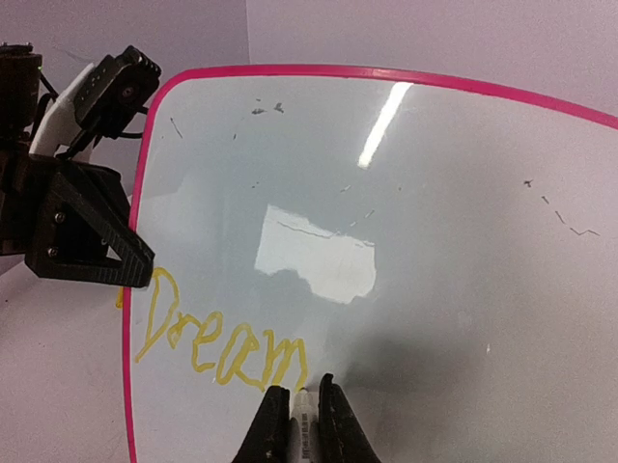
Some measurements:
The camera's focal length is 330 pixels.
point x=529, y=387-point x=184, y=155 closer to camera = point x=529, y=387
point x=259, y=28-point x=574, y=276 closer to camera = point x=574, y=276
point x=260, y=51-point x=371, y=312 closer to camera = point x=371, y=312
